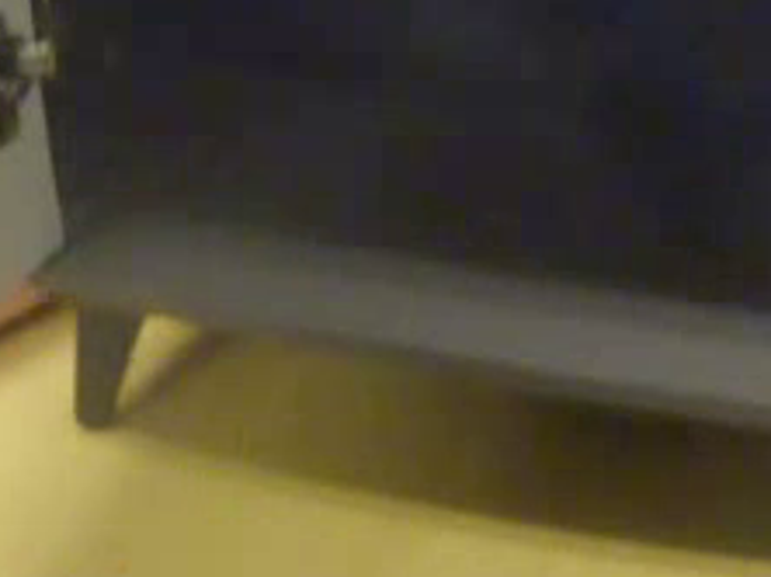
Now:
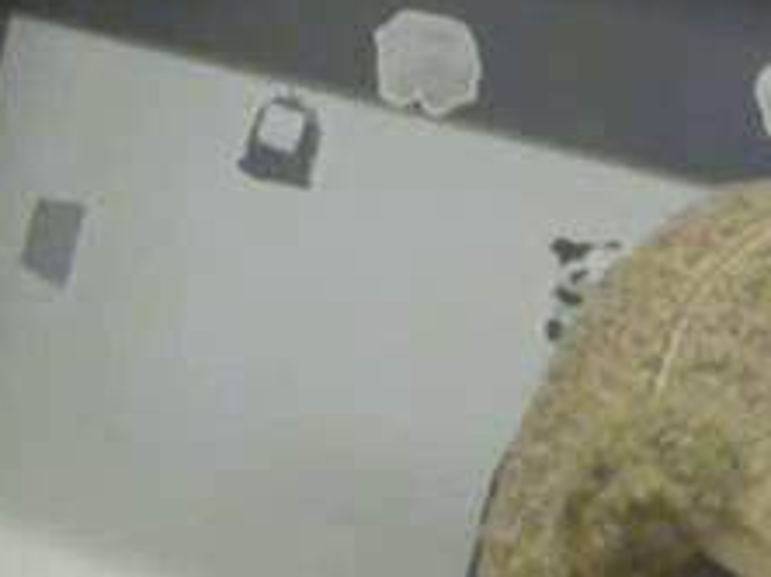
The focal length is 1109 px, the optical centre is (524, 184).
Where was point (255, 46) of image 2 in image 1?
out of view
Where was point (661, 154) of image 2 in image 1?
out of view
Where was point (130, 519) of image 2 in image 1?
out of view
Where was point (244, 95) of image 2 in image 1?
out of view
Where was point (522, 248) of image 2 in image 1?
out of view
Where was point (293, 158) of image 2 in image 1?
out of view
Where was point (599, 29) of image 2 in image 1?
out of view
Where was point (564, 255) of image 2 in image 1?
out of view
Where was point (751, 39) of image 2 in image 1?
out of view
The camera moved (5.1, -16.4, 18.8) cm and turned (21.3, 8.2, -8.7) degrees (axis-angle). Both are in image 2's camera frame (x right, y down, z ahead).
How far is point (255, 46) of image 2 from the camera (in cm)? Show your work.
Same point in image 1: out of view, so can't triangulate
Estimated depth ≈ 46.4 cm
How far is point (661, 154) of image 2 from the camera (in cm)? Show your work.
Same point in image 1: out of view, so can't triangulate
Estimated depth ≈ 44.7 cm
